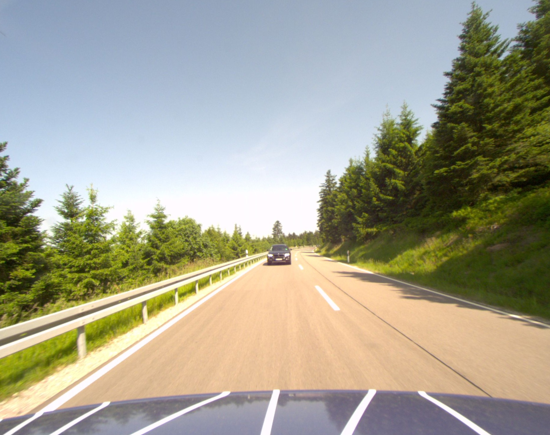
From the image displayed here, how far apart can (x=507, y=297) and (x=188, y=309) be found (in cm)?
969

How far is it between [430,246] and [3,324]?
20228 mm

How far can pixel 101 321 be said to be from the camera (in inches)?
179

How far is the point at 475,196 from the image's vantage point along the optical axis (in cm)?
1778

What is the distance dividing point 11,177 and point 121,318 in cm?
1124

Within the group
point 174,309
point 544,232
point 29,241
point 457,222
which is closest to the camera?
point 174,309

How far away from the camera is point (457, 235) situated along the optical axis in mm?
15316

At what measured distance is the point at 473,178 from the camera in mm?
15682

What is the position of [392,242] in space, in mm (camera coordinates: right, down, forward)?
(9955, 2166, 23784)

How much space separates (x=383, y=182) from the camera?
31.4 m

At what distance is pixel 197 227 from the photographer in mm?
32337

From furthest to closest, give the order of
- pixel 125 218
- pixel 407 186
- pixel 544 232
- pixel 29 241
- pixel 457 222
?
pixel 407 186
pixel 125 218
pixel 457 222
pixel 29 241
pixel 544 232

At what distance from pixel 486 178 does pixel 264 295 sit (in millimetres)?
13827

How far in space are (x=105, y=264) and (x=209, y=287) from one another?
9420mm

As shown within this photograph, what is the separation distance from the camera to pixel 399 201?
94.8ft

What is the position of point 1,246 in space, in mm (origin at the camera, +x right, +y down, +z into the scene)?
(-10133, 1108, 10539)

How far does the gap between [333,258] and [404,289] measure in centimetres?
2203

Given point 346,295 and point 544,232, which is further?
point 544,232

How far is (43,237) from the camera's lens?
11926 mm

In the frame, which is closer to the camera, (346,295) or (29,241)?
(346,295)

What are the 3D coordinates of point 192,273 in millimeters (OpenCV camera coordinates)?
(-3220, 2240, 10951)

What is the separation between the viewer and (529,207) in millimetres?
11204

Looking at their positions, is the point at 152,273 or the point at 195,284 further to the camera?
the point at 152,273
